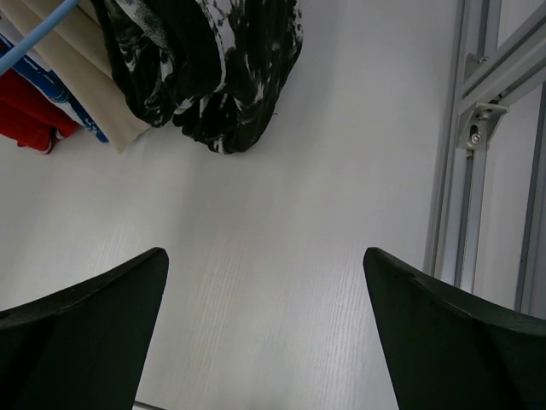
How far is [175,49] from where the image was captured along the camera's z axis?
0.553 feet

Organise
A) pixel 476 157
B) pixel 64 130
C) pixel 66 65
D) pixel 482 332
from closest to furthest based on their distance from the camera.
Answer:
pixel 482 332
pixel 66 65
pixel 476 157
pixel 64 130

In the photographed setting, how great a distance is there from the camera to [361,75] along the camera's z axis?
0.45 meters

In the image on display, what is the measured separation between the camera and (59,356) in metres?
0.07

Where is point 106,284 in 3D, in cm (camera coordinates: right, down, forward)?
(-4.9, 2.2, 9.7)

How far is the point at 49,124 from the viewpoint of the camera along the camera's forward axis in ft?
1.33

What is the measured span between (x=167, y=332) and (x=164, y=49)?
0.35 meters

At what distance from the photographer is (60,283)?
0.43m

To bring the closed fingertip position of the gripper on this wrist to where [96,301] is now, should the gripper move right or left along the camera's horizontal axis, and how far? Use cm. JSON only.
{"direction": "left", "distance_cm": 4.3}

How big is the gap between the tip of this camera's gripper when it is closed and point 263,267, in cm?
27.8

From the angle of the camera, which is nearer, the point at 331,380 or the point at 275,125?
the point at 331,380

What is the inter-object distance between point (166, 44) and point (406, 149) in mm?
351

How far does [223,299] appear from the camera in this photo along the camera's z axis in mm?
418

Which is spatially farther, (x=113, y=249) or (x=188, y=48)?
(x=113, y=249)

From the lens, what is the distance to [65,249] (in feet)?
1.44

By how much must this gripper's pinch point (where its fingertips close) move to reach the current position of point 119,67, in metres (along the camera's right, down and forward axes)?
(-0.108, -0.122, 0.091)

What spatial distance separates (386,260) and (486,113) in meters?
0.34

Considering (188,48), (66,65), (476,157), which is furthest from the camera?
(476,157)

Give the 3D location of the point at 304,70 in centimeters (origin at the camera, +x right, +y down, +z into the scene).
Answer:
(4.3, -18.8, 45.7)

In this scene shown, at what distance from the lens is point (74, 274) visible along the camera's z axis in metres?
0.43

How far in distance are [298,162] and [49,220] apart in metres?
0.34

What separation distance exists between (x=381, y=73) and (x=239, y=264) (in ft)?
1.05

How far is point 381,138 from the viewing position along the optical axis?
1.437 ft

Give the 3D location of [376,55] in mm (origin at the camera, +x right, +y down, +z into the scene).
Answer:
(142, -208, 456)

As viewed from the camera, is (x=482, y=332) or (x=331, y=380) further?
(x=331, y=380)

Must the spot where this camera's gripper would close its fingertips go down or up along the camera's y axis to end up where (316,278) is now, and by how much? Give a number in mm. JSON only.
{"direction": "down", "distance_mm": 67}

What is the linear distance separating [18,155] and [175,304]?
1.005 ft
